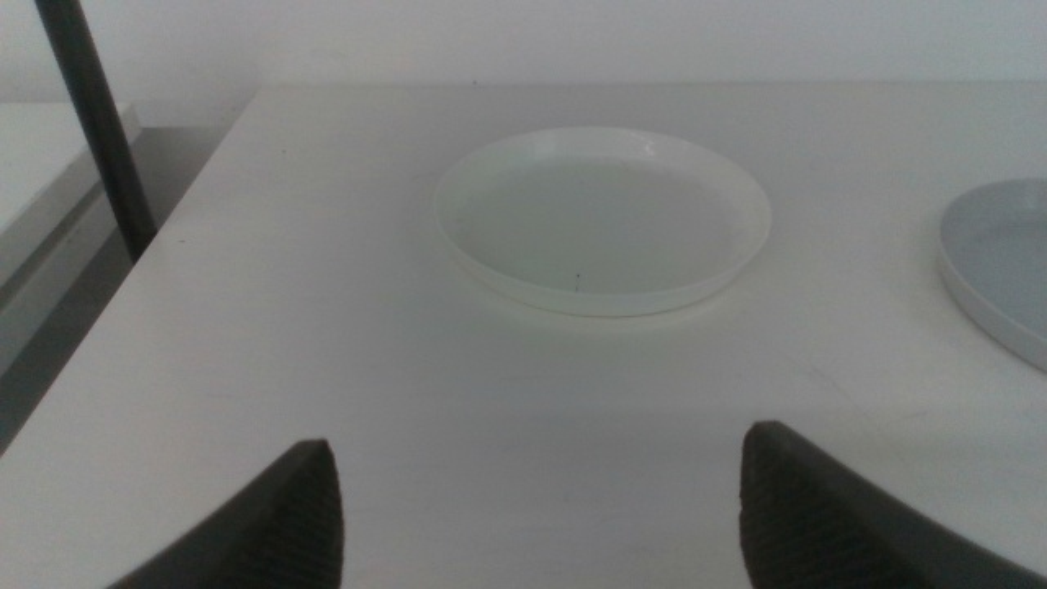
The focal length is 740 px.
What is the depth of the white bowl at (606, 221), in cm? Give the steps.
Real size: about 17.7 cm
Edges: (439, 221), (769, 221)
Size in the image = 769 - 439 = 330 px
Depth = focal length * real size / size in the image = 740 * 17.7 / 330 = 39.7 cm
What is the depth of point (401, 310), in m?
0.36
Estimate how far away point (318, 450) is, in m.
0.11
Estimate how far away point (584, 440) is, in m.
0.29
